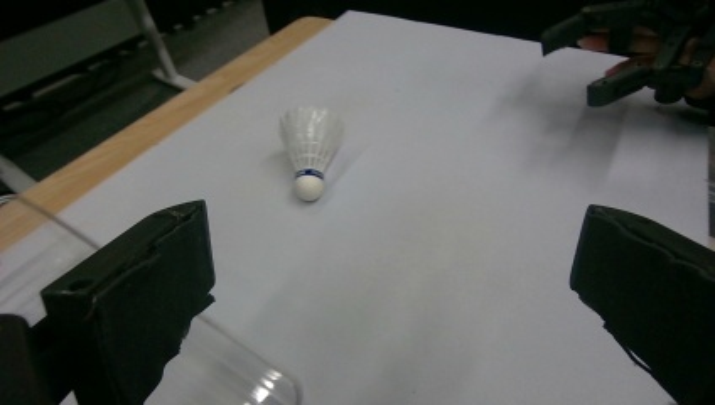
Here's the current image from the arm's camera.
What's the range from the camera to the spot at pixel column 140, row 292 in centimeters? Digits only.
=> 6.4
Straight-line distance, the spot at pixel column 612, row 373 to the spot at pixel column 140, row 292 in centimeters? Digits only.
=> 26.9
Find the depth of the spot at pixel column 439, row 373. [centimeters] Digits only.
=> 23.0
